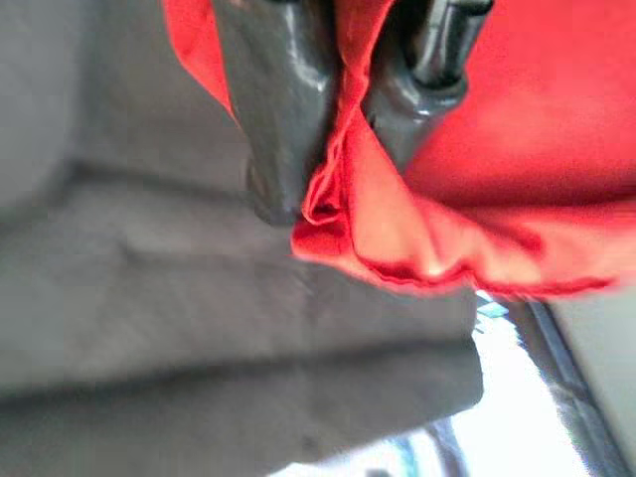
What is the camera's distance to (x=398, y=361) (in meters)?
0.93

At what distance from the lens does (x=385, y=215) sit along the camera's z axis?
66 mm

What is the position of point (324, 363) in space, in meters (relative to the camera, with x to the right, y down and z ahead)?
(0.006, 0.270, 0.845)

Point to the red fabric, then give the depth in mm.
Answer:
(397, 229), 67 mm

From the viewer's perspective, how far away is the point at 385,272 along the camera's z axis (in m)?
0.07

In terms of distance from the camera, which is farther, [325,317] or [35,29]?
[325,317]

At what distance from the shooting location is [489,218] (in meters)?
0.10

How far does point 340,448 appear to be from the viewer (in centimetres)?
82.0

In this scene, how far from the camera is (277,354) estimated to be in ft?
2.60

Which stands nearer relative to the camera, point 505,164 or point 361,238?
point 361,238

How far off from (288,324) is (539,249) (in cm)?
74.3

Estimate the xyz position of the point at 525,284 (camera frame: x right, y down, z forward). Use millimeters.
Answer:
(48, 11, 92)

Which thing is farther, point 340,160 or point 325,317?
point 325,317

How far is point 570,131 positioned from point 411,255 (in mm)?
69

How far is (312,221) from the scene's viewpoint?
0.07 metres

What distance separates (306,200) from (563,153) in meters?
0.08

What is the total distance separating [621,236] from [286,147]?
9.0 cm

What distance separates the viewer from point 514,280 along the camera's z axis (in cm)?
9.1
